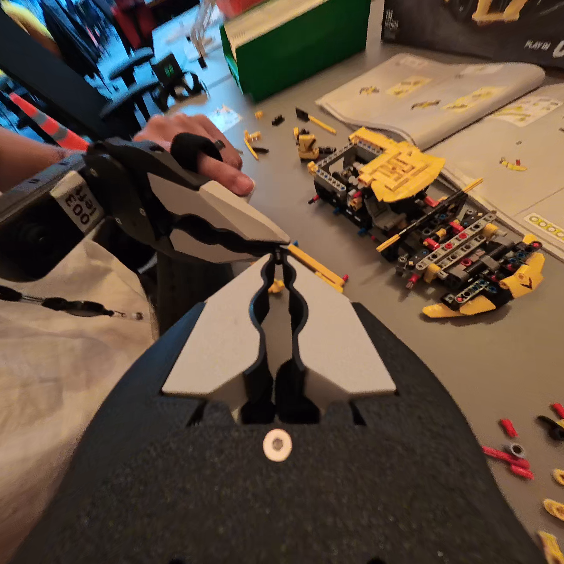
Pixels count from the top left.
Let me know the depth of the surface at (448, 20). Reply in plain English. Roughly 15.4 inches from the viewpoint.
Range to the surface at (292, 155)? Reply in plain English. Depth: 15.7 inches.
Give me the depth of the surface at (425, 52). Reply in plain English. Close to 17.3 inches.
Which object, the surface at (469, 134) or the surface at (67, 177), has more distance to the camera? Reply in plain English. The surface at (469, 134) is the farther one.
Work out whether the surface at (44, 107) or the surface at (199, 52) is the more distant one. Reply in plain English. Looks like the surface at (44, 107).
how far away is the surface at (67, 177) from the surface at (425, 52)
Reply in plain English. About 24.1 inches, straight-line.
